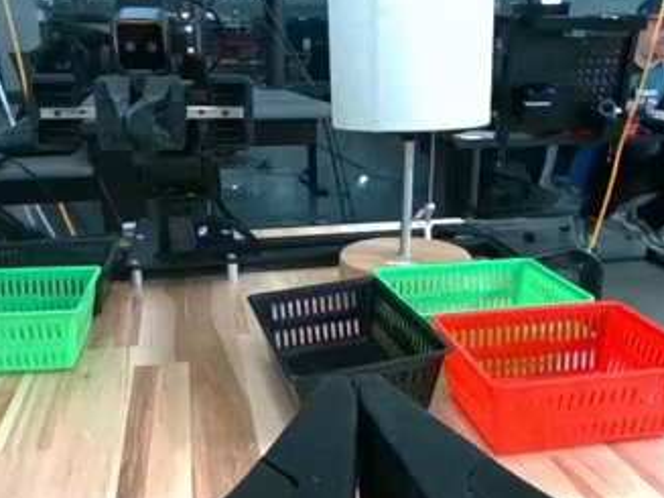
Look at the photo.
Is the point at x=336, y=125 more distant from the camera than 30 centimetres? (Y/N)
Y
